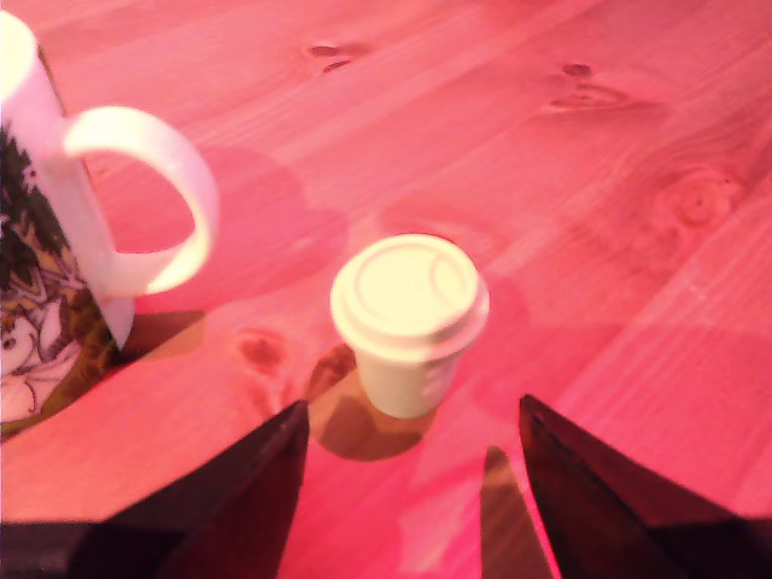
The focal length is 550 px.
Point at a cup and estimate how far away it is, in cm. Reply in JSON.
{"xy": [408, 300], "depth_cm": 12.0}
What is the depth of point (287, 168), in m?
0.220
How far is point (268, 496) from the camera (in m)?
0.105
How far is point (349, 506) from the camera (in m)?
0.132
